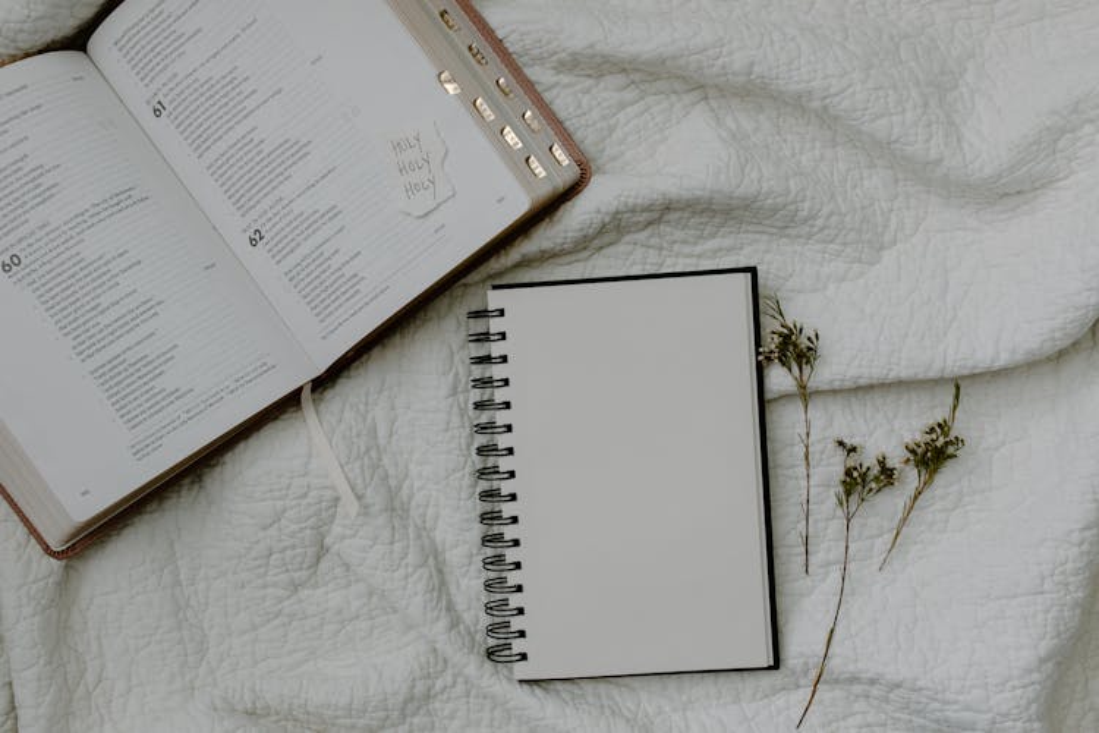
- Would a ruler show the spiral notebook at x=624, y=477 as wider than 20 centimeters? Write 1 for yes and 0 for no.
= 0
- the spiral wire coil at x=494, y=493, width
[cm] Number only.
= 1.9
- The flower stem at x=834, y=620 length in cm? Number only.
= 11.7
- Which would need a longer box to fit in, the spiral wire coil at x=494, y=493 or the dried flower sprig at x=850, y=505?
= spiral wire coil
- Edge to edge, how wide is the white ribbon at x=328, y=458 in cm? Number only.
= 0.8
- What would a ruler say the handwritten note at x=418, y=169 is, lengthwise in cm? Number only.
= 4.6
